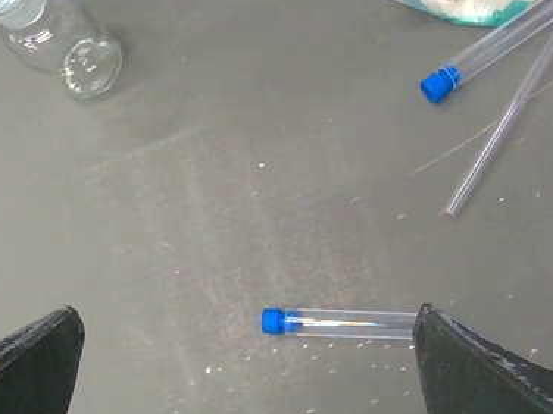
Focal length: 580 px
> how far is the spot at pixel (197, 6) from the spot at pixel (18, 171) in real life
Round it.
15 cm
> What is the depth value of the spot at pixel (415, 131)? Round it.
30 cm
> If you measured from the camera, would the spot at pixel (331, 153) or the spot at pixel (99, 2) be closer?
the spot at pixel (331, 153)
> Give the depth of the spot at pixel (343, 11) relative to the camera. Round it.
32 cm
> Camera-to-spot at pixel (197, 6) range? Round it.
35 cm
